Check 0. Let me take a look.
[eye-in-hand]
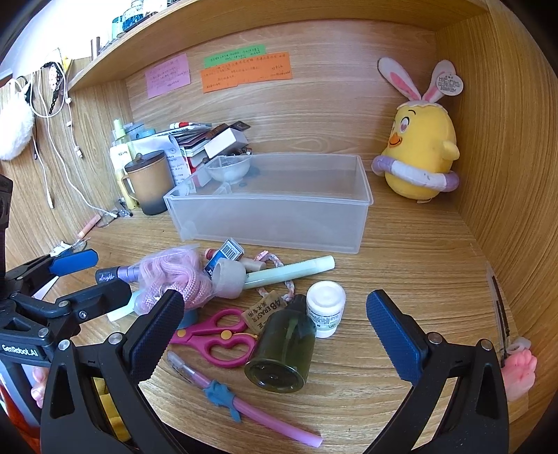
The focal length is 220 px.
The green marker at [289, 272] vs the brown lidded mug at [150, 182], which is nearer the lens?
green marker
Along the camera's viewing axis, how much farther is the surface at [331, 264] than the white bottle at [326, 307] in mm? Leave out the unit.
84
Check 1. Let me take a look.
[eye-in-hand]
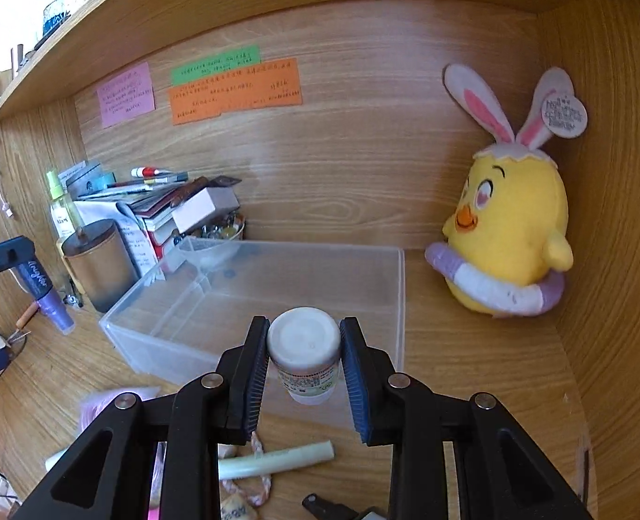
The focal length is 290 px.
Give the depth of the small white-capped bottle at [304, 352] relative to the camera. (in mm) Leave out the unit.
103
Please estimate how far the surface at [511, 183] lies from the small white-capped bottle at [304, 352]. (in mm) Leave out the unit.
230
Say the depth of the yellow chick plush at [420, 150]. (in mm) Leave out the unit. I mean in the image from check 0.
250
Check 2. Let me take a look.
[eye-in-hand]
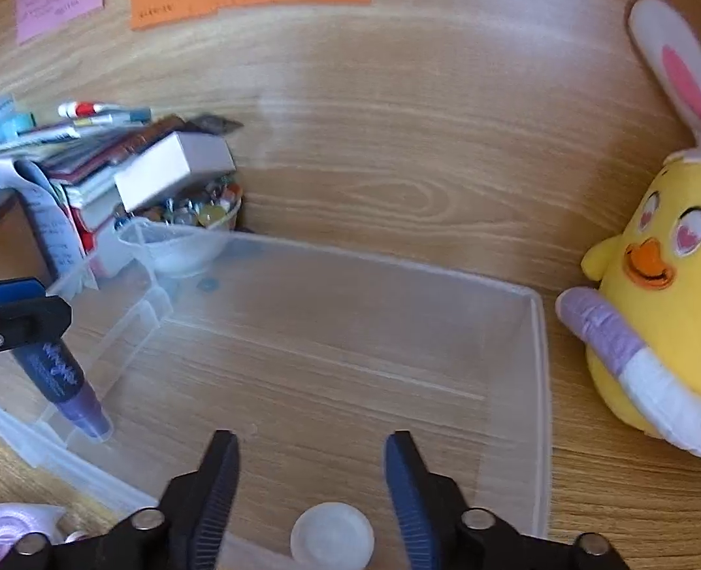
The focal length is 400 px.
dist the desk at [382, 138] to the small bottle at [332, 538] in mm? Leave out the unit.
267
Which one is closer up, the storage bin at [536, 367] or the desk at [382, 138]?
storage bin
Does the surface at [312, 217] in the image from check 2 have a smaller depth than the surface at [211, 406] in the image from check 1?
No
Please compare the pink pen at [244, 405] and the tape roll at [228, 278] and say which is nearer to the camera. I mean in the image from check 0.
pink pen
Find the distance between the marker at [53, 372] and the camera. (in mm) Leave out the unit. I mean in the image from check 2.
146
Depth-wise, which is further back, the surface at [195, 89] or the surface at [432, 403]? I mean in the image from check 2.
surface at [195, 89]
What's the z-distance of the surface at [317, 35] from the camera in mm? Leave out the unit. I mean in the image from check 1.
274
